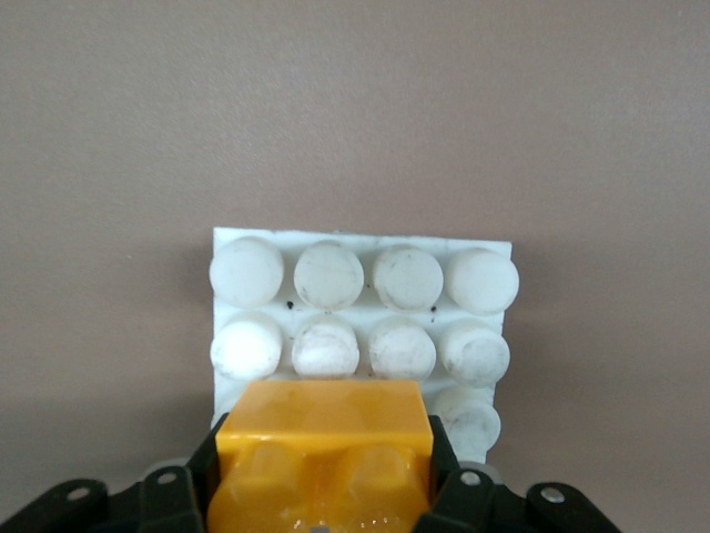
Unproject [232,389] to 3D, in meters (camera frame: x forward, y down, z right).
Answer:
(0.184, 0.050, -0.054)

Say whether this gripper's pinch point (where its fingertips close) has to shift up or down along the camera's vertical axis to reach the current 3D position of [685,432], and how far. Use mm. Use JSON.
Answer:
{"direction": "down", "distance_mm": 20}

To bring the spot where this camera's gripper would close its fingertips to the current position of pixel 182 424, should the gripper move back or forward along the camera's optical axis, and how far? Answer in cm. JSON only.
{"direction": "forward", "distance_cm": 3.4}

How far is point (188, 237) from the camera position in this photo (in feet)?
0.598

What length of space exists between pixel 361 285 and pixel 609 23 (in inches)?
5.93

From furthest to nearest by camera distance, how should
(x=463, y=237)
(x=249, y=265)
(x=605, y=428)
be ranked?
(x=605, y=428), (x=463, y=237), (x=249, y=265)

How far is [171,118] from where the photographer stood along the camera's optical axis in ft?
0.565

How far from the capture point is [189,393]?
196 mm

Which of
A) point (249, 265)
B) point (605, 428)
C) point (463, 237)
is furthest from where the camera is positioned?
point (605, 428)

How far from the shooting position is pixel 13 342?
0.184 metres

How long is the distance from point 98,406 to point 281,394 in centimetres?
10.1

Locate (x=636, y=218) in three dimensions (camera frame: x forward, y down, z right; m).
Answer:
(0.194, -0.024, 0.127)

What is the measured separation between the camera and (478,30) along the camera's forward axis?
175 mm

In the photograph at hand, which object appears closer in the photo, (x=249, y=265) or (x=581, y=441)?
(x=249, y=265)

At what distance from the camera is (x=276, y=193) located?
182mm

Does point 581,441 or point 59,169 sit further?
point 581,441

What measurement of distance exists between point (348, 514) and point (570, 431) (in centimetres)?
15.0

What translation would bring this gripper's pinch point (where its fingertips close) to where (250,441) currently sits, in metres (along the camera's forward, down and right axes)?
(-0.039, -0.012, -0.021)

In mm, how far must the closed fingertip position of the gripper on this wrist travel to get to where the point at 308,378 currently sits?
23

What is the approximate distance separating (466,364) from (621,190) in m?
0.106

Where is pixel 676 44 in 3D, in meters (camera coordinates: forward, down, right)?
(0.182, -0.096, 0.135)

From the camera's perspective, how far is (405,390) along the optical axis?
0.155 m

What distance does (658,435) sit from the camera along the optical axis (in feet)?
0.712

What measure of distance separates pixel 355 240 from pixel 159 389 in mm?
112

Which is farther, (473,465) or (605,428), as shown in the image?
(605,428)

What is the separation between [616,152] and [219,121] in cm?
17.1

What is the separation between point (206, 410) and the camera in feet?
0.649
